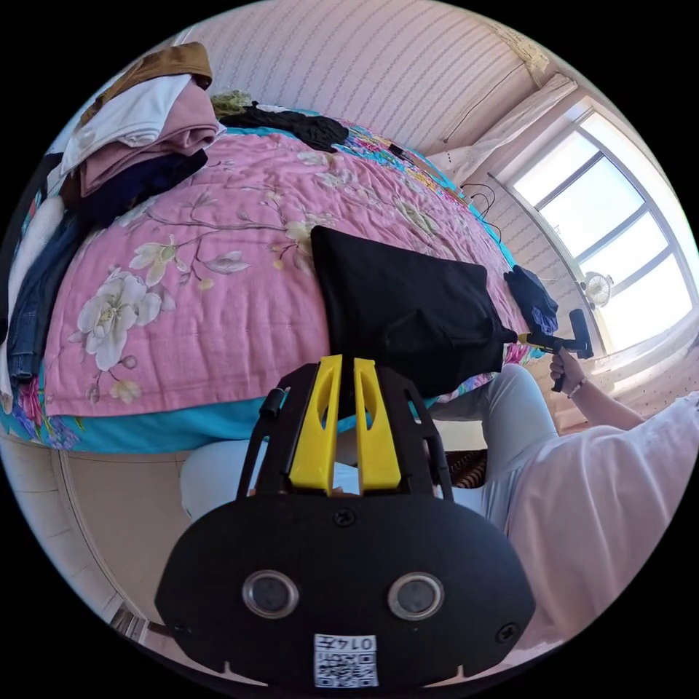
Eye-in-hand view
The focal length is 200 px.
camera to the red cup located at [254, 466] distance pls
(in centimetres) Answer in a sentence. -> I don't see a red cup.
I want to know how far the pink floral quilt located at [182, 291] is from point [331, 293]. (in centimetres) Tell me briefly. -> Estimated: 17.7 centimetres.
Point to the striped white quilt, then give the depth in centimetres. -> I don't see the striped white quilt anywhere in the frame.
